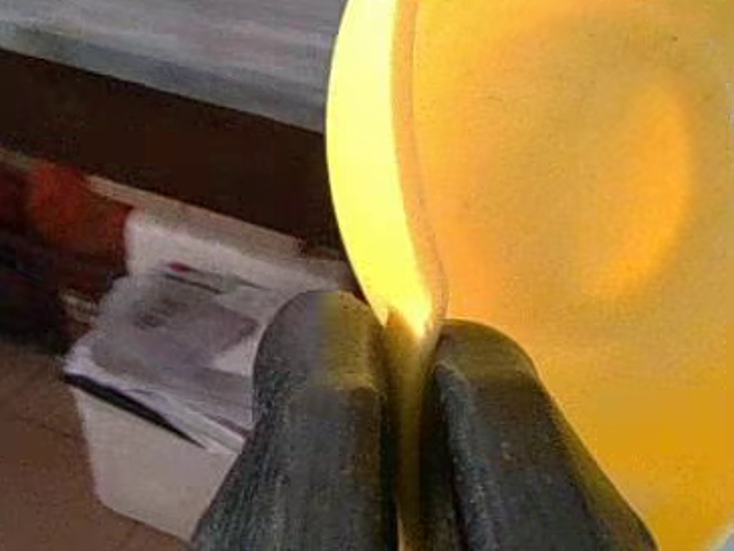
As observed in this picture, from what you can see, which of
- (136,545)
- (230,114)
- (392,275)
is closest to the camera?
(392,275)

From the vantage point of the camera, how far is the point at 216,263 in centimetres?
95.9

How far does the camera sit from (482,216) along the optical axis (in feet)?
0.490

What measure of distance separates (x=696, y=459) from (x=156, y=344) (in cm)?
77.1

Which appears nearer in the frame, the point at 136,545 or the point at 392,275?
the point at 392,275

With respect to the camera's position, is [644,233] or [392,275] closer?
[392,275]

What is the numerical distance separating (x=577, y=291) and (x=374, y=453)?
0.097 metres

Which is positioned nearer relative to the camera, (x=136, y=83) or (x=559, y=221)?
(x=559, y=221)

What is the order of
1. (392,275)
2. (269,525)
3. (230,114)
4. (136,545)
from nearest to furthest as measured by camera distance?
(269,525) → (392,275) → (230,114) → (136,545)

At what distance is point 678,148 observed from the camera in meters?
0.160

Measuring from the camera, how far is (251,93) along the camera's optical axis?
354 mm

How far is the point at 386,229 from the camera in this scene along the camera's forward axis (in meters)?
0.089

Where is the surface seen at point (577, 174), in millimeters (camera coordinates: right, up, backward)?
(40, 19, -155)

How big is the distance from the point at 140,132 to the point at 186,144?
0.086ft

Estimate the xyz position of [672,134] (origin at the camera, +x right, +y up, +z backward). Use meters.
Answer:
(0.059, 0.027, -0.160)

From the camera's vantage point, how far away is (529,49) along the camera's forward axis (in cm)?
15.2

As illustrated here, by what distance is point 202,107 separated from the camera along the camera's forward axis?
0.367m

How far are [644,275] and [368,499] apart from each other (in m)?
0.111

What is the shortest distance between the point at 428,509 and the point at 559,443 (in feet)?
0.055

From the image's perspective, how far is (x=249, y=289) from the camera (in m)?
0.942

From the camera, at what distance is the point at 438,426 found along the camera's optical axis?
78 mm

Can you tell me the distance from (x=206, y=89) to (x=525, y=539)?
0.327 meters

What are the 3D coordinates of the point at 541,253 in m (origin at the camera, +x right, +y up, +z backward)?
(0.032, 0.004, -0.153)
